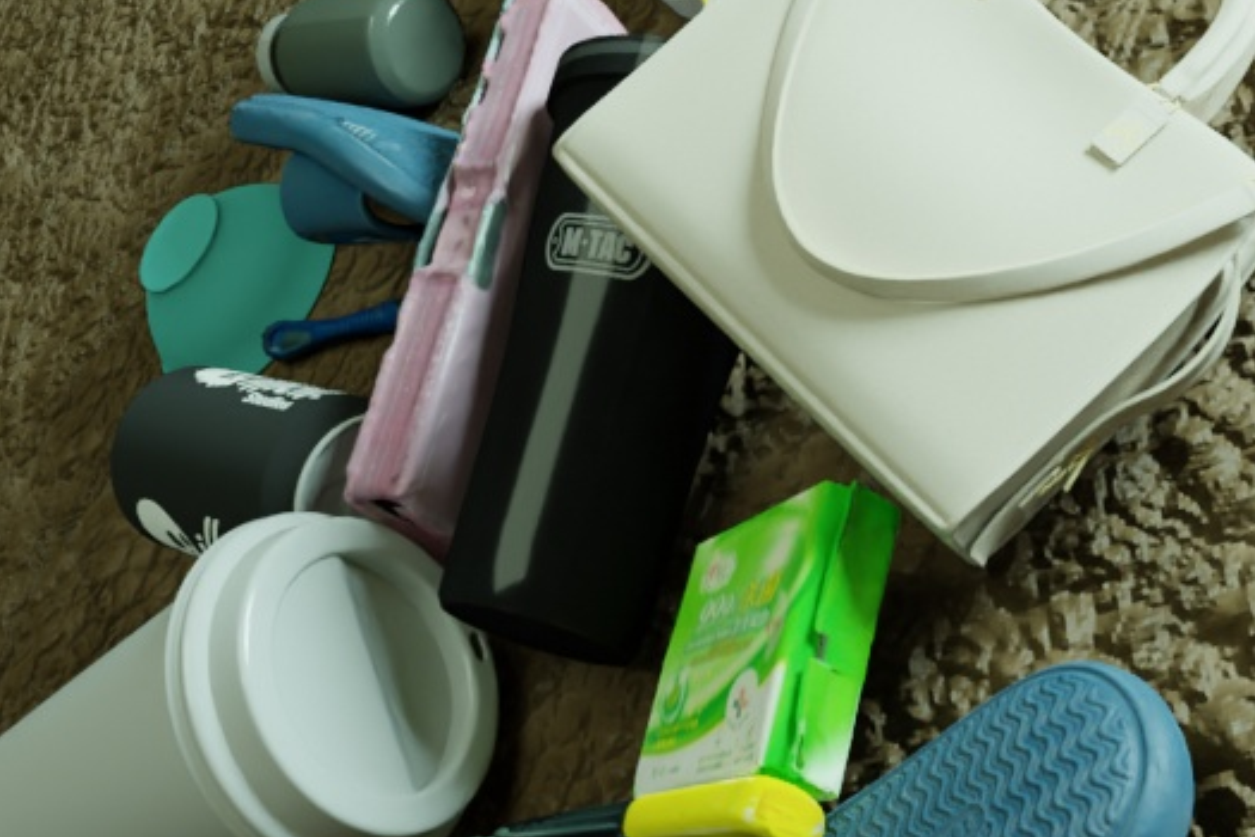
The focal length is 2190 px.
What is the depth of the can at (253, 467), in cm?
90.2
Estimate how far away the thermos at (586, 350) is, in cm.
78.6
